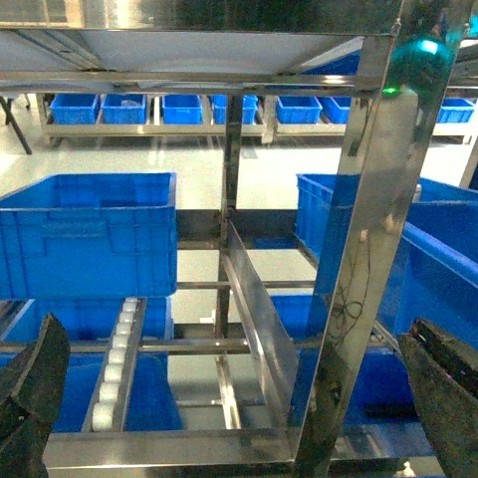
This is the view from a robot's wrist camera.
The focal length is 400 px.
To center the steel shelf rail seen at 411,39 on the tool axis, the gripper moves 10 cm right and 6 cm up.
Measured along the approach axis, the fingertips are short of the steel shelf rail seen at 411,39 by 16 cm.
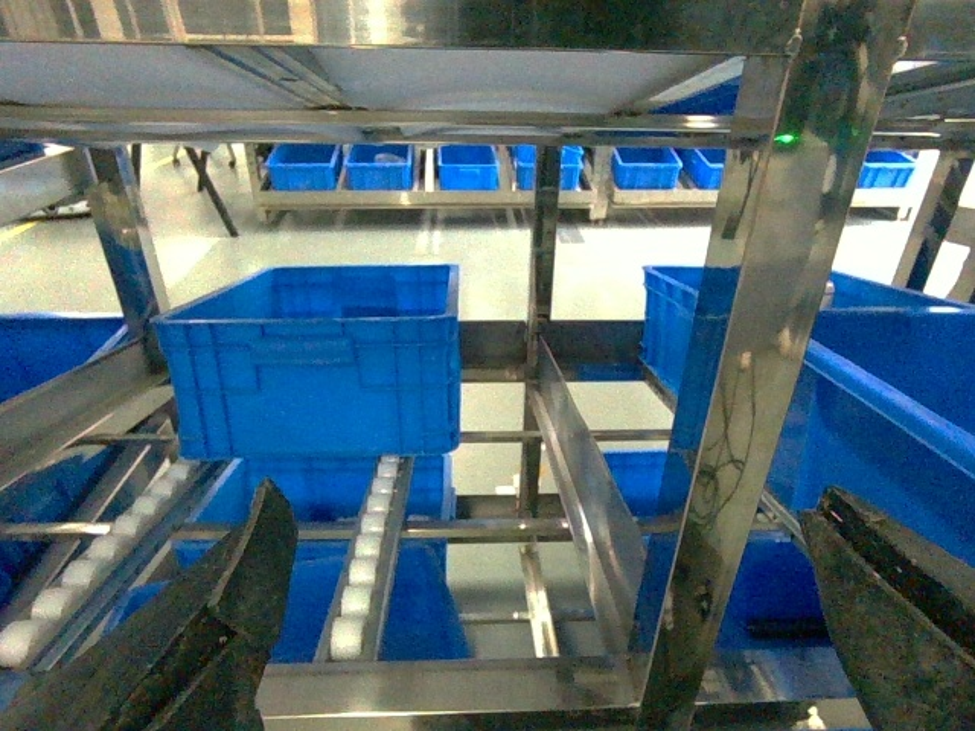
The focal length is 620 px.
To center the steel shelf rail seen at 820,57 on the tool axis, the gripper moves 10 cm right and 6 cm up.
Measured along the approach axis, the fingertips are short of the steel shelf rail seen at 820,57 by 16 cm.
